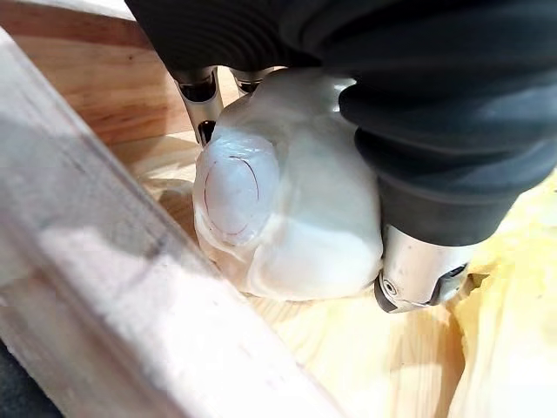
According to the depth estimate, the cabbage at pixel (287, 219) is 6.7 cm from the camera.
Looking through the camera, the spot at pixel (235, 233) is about 6.9 cm away.
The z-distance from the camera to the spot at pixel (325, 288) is 7.2 cm.
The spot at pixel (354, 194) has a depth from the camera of 6.7 cm.
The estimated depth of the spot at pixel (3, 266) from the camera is 6.0 cm.
